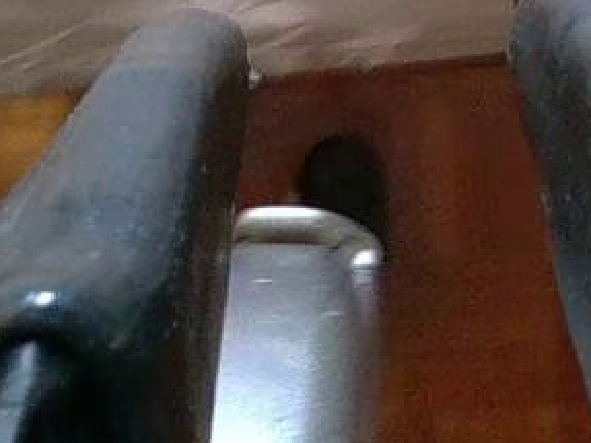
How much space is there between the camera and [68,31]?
329 millimetres

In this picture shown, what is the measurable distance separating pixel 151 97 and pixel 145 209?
12 mm

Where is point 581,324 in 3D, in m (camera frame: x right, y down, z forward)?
(0.028, 0.010, 0.080)

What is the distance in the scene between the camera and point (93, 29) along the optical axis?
1.071ft

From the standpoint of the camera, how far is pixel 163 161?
6.5 cm

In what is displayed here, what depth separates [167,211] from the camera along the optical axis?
6.3 centimetres

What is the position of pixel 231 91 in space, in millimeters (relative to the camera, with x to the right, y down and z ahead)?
(-6, -13, 81)

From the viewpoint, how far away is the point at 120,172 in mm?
64

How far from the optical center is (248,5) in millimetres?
305

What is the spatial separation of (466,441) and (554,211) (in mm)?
675

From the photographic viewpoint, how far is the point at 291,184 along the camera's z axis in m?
0.688

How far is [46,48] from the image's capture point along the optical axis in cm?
34.7

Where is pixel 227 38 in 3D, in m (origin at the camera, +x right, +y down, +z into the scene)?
(-0.007, -0.019, 0.085)

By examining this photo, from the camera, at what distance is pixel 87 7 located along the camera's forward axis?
1.007ft
